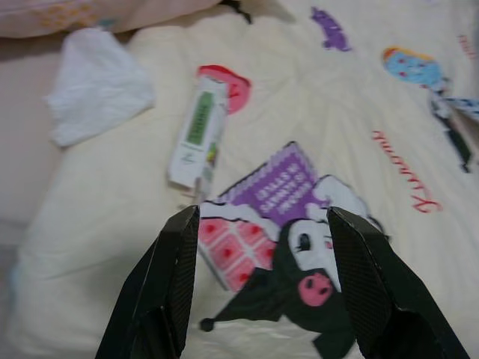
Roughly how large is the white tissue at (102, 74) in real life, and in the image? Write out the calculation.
True size ≈ 9.5 cm
Endpoints: (48, 102), (134, 59)
Size in the image = √((134 − 48)² + (102 − 59)²) = 96 px
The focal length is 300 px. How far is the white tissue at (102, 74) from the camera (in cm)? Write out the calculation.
Distance = focal length × true size ÷ size in the image = 300 × 9.5 ÷ 96 = 29.7 cm
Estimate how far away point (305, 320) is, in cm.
32.9
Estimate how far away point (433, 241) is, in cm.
40.8
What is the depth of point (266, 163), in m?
0.350
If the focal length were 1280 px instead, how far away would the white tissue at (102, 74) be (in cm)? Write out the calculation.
Distance = focal length × true size ÷ size in the image = 1280 × 9.5 ÷ 96 = 126.7 cm
